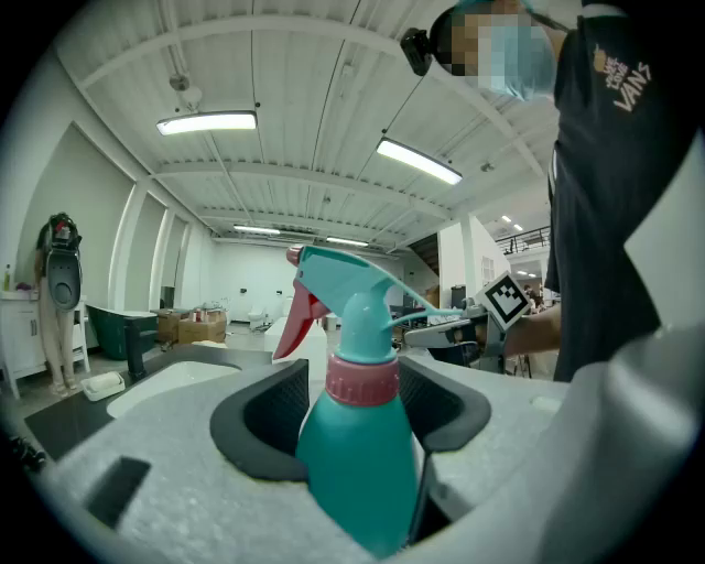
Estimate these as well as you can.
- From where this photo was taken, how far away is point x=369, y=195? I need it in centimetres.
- Point x=369, y=195 sits about 258.3 cm away.
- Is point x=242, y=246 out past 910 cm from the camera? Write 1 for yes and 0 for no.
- 0
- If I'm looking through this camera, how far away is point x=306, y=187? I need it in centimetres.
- Its depth is about 271.7 cm.
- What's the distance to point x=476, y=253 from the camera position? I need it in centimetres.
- Close to 260.6 cm.
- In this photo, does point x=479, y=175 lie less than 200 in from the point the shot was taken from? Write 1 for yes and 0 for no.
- 1
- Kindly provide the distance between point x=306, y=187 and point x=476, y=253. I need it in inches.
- It's about 129.7 in.
